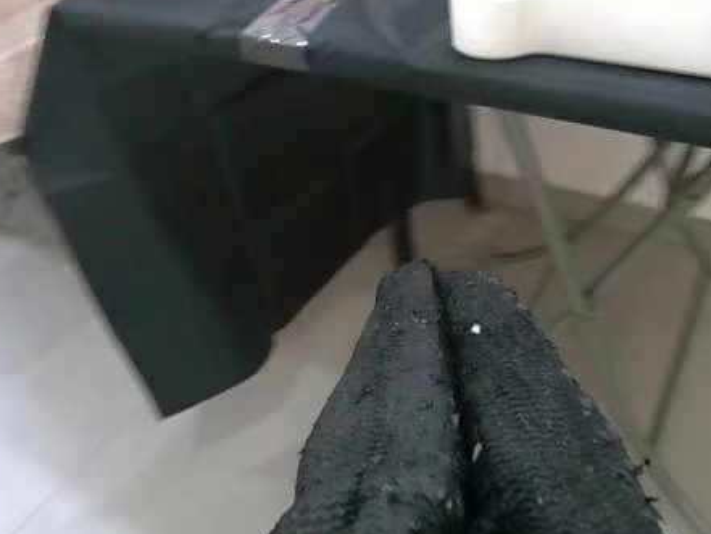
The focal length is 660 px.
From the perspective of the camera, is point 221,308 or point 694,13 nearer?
point 694,13

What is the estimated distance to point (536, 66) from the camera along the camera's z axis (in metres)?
0.373

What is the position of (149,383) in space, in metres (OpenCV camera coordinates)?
(-0.262, 0.148, 0.862)

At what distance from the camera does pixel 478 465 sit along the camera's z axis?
0.063 meters

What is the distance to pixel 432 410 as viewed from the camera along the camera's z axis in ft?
0.215

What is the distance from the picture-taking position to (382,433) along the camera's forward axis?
64 mm

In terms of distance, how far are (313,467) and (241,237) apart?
0.843m

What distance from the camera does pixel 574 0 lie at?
35.2cm

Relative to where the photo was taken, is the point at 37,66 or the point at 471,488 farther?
the point at 37,66

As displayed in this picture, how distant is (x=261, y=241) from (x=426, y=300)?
0.863 m

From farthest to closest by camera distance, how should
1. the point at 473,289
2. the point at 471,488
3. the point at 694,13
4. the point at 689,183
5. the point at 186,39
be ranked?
the point at 689,183 > the point at 186,39 > the point at 694,13 > the point at 473,289 > the point at 471,488

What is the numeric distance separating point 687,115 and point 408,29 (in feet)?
0.615

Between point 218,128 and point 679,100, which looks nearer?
point 679,100

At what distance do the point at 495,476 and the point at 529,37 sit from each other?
35.8 cm

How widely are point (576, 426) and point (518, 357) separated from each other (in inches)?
0.41

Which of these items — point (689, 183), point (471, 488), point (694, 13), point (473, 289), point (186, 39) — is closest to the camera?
point (471, 488)

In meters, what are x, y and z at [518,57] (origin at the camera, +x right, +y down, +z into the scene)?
(0.097, -0.125, 0.383)

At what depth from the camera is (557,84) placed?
0.359 metres

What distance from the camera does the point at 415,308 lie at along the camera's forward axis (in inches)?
3.20

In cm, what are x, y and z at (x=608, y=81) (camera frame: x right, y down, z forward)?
(13.9, -10.2, 35.1)

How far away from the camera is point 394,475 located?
0.060m

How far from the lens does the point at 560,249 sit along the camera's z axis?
0.744 meters
